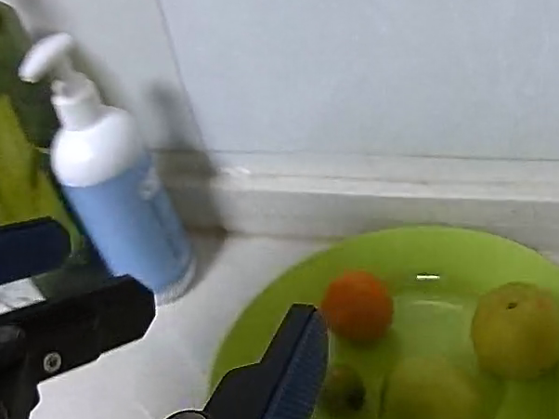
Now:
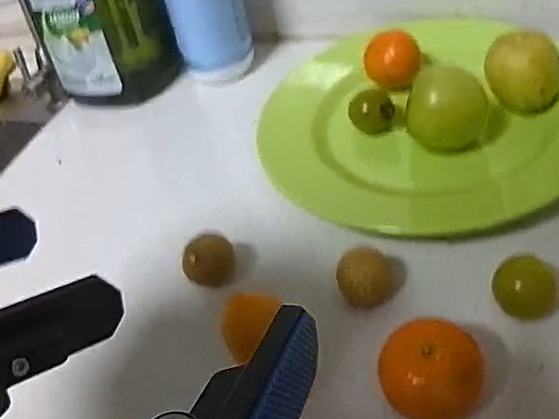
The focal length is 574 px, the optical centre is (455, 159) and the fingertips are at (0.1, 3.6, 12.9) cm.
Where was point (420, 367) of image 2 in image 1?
out of view
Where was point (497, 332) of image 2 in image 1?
out of view
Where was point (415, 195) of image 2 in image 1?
out of view
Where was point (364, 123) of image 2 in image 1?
[333, 406]
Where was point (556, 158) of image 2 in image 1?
out of view
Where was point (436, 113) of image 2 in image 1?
[417, 411]
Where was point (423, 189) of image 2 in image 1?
out of view
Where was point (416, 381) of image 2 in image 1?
out of view
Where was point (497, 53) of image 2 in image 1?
[488, 323]
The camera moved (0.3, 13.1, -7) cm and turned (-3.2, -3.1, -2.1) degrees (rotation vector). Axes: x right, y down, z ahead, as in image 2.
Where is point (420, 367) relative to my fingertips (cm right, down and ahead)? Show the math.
Same point in image 1: out of view, so can't triangulate
Depth by eye: about 20.0 cm
Right of the camera: about -1.3 cm
Down from the camera: about 7.6 cm
From the fingertips = (right, down, depth) - fingertips = (-1.3, 7.6, 20.0) - (0.1, 3.6, 12.9) = (-1.4, 4.0, 7.1) cm
Is that point where the fingertips would close? no
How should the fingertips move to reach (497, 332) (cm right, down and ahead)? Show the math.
Same point in image 1: out of view, so can't triangulate
Depth by eye: about 24.7 cm
Right of the camera: about 1.9 cm
Down from the camera: about 7.7 cm
From the fingertips = (right, down, depth) - fingertips = (1.9, 7.7, 24.7) - (0.1, 3.6, 12.9) = (1.8, 4.1, 11.8) cm
Is that point where the fingertips would close? no
